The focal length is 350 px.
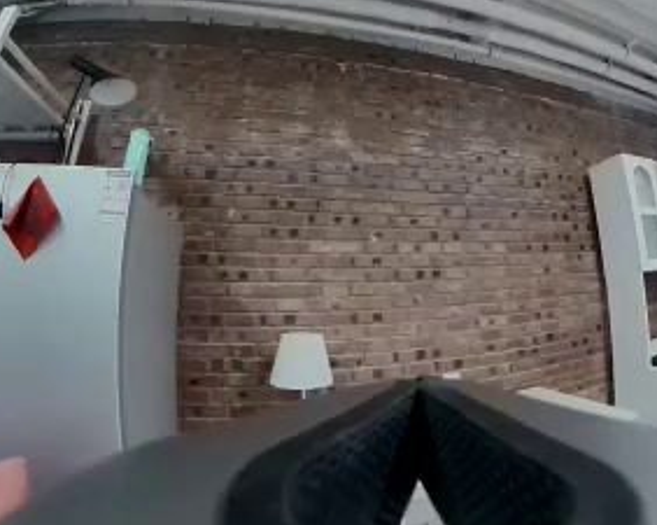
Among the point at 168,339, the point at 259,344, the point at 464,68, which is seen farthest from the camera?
the point at 464,68

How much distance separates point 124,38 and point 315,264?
4.603 ft

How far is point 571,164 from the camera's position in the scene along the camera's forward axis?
166.6 cm

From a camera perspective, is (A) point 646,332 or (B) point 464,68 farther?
(B) point 464,68

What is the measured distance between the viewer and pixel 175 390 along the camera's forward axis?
1287 millimetres

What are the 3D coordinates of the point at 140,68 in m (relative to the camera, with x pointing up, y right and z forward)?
(0.836, -0.891, 1.423)

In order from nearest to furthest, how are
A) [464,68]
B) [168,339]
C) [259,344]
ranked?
[168,339], [259,344], [464,68]

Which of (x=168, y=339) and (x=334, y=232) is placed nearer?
(x=168, y=339)

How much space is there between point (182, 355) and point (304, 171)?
87.4cm

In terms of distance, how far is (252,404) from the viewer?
4.475 ft

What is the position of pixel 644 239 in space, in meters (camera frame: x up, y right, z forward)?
(0.071, 1.573, 1.321)

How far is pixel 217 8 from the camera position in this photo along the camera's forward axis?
1.295 m

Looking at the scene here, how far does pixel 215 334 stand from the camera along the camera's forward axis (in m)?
1.375

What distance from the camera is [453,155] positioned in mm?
1565

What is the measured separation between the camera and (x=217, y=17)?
1451 mm

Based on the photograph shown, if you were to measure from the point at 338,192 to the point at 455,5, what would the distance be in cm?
99.2

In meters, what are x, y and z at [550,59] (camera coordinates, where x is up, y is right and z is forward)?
(1.169, 1.249, 1.537)

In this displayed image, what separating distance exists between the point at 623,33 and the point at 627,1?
1.101 feet

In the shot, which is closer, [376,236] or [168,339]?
[168,339]

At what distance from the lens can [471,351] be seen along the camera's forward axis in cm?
148.5

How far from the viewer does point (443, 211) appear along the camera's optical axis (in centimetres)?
153.2

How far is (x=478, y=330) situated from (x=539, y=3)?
6.268 ft

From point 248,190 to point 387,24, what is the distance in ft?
3.298
